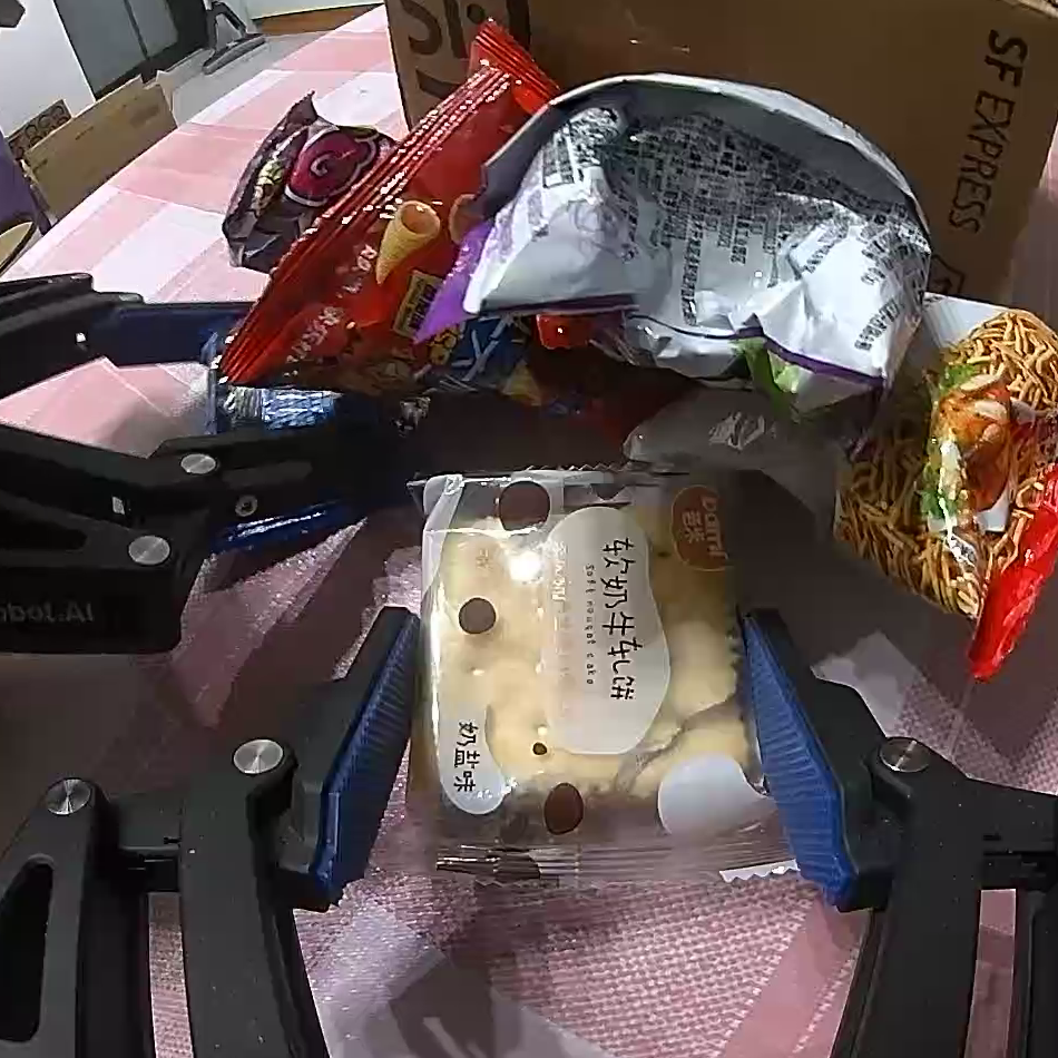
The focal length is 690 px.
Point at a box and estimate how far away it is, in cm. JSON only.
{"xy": [771, 10], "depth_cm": 14.1}
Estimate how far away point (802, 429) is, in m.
0.12
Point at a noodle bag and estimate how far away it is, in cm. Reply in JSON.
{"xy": [971, 456], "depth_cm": 10.2}
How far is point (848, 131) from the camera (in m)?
0.10
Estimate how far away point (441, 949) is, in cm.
11.9
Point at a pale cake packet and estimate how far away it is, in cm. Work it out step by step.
Location: (593, 634)
Edges: (422, 674), (742, 674)
Size in the image = 742 - 422 = 320 px
True size ≈ 5.2 cm
Depth = focal length · true size / size in the image = 690 · 5.2 / 320 = 11.2 cm
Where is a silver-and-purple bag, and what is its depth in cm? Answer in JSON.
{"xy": [715, 222], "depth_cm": 10.6}
